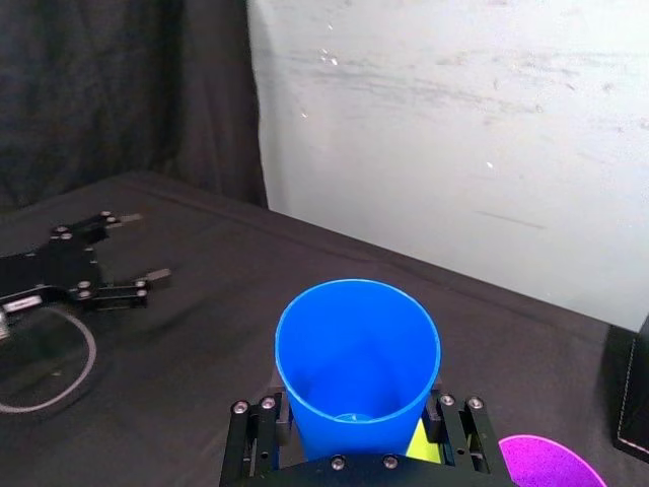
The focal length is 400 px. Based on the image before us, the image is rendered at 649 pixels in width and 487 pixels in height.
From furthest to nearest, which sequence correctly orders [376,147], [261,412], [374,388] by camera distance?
[376,147], [374,388], [261,412]

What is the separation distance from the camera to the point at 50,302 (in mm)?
328

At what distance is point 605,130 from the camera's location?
1.790 ft

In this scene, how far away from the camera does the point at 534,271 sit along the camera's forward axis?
2.303ft

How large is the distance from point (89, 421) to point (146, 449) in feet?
0.21

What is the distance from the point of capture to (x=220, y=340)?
0.41 meters

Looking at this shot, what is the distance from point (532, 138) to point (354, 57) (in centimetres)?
34.1

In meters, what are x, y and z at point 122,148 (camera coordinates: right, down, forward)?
(-0.399, -0.196, 0.766)

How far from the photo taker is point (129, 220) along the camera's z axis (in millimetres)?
391

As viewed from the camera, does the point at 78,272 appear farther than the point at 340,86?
No

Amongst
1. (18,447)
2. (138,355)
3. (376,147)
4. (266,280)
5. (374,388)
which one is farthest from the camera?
(376,147)

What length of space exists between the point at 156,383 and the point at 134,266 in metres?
0.21

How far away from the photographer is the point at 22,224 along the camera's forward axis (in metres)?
0.63

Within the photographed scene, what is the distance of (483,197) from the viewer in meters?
0.70

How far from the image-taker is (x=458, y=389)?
0.35m

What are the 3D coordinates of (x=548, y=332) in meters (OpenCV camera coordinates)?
(0.223, 0.084, 0.403)

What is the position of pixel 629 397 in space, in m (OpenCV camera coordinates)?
(0.241, 0.118, 0.317)

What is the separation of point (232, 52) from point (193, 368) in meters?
0.62

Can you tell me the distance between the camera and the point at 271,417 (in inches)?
5.88

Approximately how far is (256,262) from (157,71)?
47.4 cm

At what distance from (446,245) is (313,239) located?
0.34 m

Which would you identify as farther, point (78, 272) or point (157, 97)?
point (157, 97)
